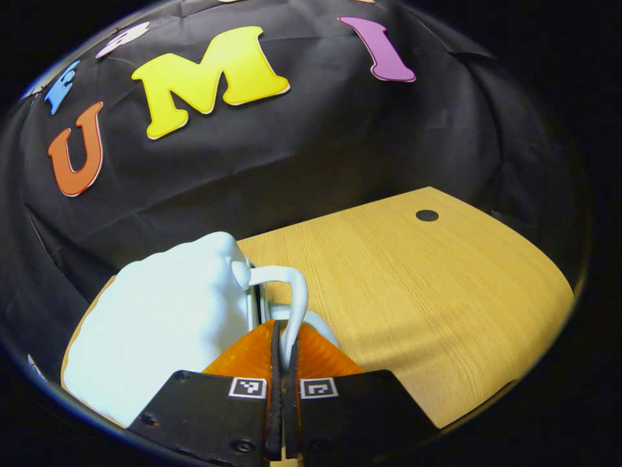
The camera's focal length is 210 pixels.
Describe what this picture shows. A gripper with orange and black fingers is at a curved white piece of a pale, bumpy object on a wooden surface, with colourful letters on a black cloth behind.
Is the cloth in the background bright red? No, the cloth in the background is black.
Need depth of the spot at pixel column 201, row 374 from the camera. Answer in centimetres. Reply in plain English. I'd estimate 5.9 centimeters.
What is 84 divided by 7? twelve
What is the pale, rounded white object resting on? a wooden surface
